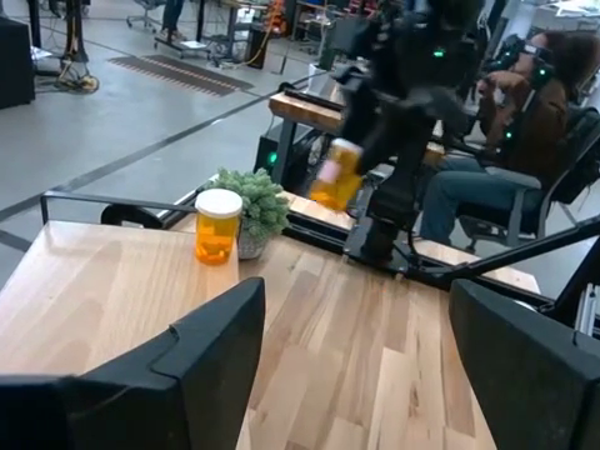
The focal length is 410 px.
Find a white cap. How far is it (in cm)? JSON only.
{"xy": [219, 204], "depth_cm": 40.7}
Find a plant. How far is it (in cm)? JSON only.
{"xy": [266, 208], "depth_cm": 64.1}
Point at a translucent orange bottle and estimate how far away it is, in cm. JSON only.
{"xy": [339, 181], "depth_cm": 37.3}
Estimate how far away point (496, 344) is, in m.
0.082
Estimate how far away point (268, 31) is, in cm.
510.1
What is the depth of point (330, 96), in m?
1.970
